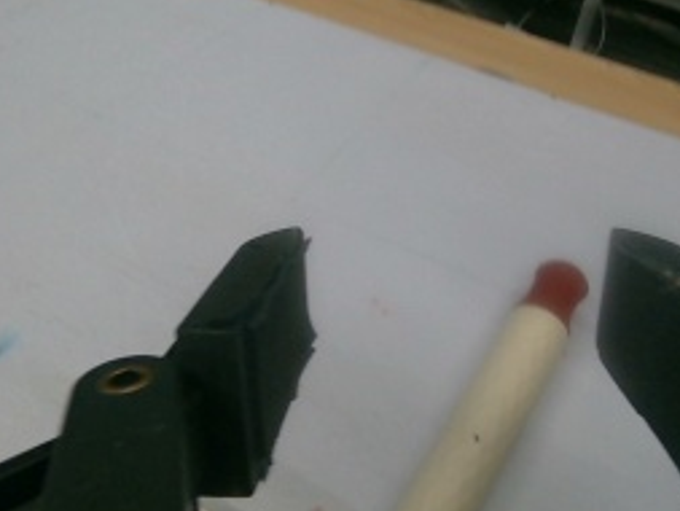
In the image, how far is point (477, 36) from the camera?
409 mm

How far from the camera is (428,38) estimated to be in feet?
1.319

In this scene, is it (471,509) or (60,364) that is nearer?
(471,509)

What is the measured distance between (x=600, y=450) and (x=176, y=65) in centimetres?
29.6

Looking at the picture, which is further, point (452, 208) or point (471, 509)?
point (452, 208)

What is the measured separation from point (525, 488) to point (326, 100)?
22.4cm

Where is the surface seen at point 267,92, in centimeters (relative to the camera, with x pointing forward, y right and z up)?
(32.9, -3.9, 9.0)

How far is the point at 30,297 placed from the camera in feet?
0.782

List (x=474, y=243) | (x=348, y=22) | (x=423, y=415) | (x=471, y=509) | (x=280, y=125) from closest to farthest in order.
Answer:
(x=471, y=509) → (x=423, y=415) → (x=474, y=243) → (x=280, y=125) → (x=348, y=22)

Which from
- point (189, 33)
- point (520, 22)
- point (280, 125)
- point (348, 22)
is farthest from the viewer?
point (520, 22)

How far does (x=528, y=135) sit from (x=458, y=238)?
0.089 metres

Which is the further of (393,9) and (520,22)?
(520,22)

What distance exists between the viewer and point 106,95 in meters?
0.327

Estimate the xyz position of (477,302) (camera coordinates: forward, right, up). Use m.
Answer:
(0.234, 0.056, -0.019)

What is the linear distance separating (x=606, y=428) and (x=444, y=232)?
0.106m

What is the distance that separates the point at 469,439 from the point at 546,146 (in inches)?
6.80

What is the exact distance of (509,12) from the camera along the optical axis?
1617 mm

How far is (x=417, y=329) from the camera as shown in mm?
226

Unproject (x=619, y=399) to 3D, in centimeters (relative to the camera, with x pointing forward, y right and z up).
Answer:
(20.4, 10.3, -5.3)

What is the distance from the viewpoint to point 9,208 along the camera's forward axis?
270 millimetres

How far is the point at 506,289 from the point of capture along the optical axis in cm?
23.8

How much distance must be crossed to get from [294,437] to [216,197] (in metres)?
0.122

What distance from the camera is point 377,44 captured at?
1.197 feet
